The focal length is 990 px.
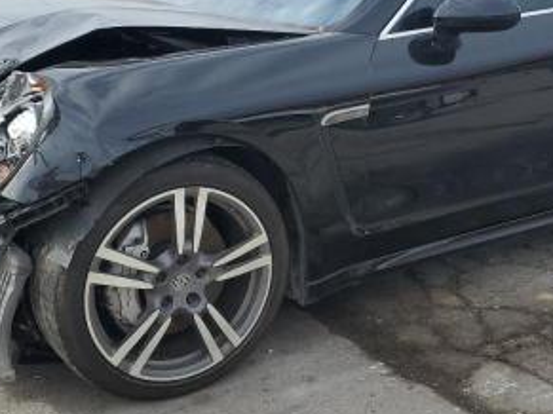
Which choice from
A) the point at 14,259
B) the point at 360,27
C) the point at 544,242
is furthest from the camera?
the point at 544,242

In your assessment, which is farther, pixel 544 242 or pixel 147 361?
pixel 544 242

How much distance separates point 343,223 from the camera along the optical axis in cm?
334

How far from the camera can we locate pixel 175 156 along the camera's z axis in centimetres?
297

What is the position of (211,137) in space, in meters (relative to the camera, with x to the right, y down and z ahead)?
(-0.20, -0.21, 3.04)

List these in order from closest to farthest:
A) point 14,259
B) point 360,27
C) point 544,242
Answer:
point 14,259 < point 360,27 < point 544,242

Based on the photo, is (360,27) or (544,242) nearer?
(360,27)

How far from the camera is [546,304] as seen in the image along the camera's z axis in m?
3.81

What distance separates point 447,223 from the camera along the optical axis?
3.58 m

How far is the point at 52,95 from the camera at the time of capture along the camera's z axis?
115 inches

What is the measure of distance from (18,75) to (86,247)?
23.6 inches

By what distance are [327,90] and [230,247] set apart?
1.98 ft

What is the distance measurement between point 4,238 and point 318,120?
104 centimetres

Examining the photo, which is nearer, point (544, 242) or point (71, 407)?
point (71, 407)

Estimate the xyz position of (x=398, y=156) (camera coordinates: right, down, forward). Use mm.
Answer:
(420, -174, 3381)

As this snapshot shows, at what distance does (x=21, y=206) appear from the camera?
2828 mm

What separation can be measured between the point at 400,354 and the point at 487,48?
1.14m

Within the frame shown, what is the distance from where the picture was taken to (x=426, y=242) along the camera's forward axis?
3567 mm

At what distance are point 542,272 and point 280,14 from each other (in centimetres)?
157

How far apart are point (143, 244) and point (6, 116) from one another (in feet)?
1.82

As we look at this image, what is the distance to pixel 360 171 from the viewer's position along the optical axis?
10.9ft

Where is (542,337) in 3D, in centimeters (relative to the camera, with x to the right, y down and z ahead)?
(96, 47, 354)

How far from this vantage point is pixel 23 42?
129 inches
